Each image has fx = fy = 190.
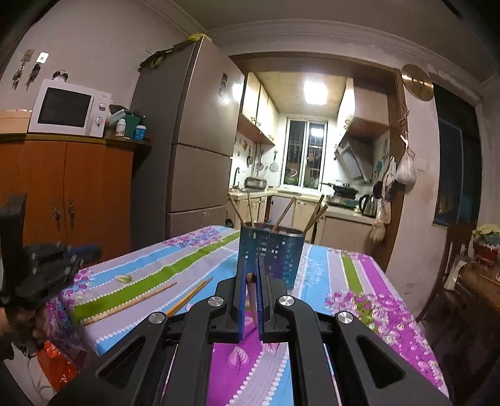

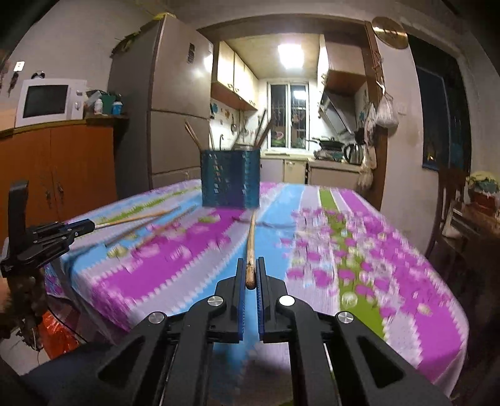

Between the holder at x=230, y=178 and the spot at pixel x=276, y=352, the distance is 0.37 metres.
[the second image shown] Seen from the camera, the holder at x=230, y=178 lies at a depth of 0.43 metres.
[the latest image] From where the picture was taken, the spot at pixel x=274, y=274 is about 0.21 metres away.
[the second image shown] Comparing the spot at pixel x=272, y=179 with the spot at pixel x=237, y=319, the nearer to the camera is the spot at pixel x=237, y=319.
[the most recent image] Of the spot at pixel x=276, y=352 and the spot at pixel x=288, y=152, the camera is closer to the spot at pixel x=276, y=352.
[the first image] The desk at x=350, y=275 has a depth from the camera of 0.51 metres.
